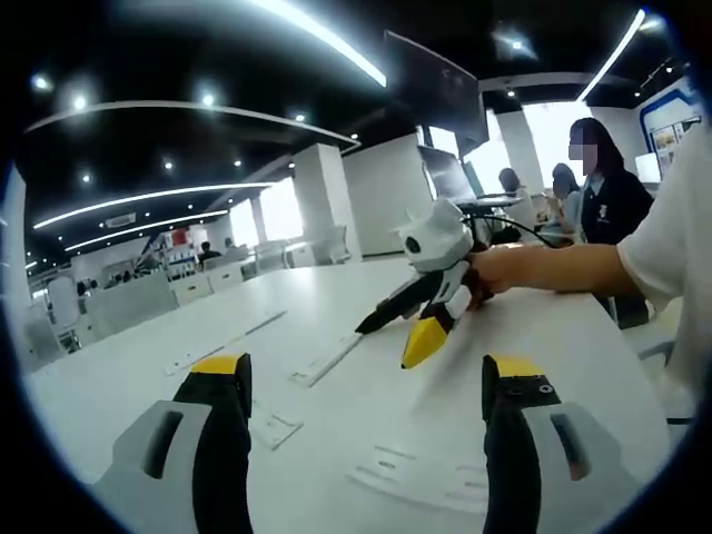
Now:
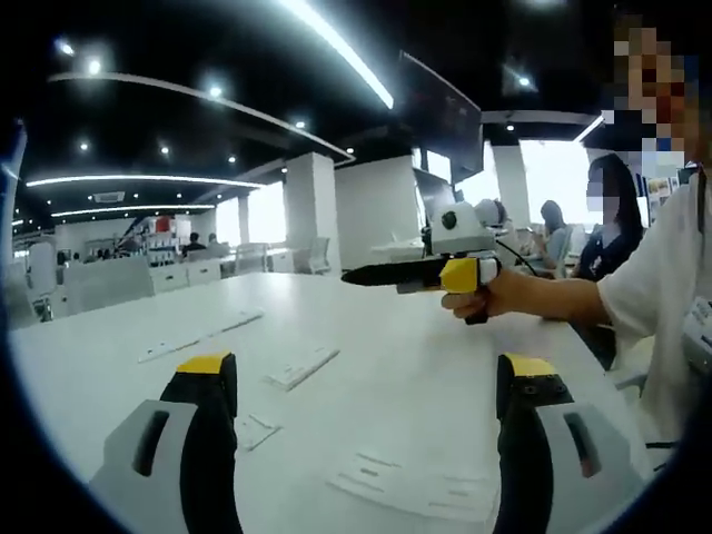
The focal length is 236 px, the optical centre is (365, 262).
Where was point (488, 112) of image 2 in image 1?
[486, 80]
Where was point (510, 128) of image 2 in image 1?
[510, 94]
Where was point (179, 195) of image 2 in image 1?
[190, 206]
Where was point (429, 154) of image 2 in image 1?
[432, 129]
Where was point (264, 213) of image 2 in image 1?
[278, 209]
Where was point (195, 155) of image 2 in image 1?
[199, 165]
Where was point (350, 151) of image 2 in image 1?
[355, 137]
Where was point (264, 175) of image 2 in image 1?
[272, 173]
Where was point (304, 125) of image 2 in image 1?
[303, 118]
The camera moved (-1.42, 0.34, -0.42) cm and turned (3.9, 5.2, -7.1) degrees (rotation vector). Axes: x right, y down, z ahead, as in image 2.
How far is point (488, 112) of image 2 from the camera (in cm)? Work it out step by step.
Match in image 1: (486, 80)
Lens distortion: too large to triangulate
Estimated depth ≈ 302.8 cm
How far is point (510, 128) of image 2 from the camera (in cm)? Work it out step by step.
Match in image 1: (510, 94)
Lens distortion: too large to triangulate
Estimated depth ≈ 340.8 cm
